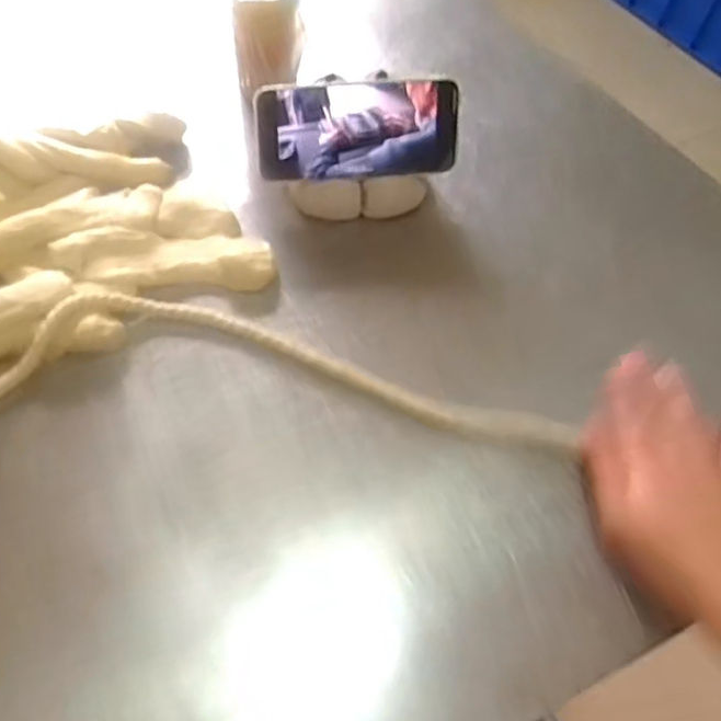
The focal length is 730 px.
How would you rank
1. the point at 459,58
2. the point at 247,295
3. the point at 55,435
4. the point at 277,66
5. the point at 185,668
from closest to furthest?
the point at 185,668 → the point at 55,435 → the point at 247,295 → the point at 277,66 → the point at 459,58

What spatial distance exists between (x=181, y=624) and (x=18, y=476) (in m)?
0.142

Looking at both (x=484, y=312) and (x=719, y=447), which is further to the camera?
(x=484, y=312)

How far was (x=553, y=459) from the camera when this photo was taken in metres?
0.497

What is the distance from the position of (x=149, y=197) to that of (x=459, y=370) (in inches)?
10.76

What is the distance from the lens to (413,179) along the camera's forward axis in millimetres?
587

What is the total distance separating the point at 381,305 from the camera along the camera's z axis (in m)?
0.553

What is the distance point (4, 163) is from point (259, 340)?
0.269m

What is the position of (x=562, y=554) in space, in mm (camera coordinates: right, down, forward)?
(114, 113, 469)

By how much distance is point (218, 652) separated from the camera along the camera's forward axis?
41.2 centimetres

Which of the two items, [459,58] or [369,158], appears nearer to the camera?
[369,158]

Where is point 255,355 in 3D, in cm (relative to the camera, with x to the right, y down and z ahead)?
(-7.6, -0.5, 50.8)

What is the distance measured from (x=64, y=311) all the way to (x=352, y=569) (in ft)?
0.833

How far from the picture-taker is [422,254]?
1.925ft

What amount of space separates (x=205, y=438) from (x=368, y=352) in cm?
13.2

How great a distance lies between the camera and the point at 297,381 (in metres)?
0.501

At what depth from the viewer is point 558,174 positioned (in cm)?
64.2

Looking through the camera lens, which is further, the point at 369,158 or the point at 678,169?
the point at 678,169

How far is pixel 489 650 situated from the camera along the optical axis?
44.0cm

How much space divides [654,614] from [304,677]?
0.200m

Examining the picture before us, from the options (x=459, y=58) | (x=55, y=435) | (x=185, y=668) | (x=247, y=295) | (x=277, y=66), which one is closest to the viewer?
(x=185, y=668)

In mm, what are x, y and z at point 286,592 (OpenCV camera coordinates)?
(-47, 135, 438)

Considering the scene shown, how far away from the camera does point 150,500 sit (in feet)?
1.482
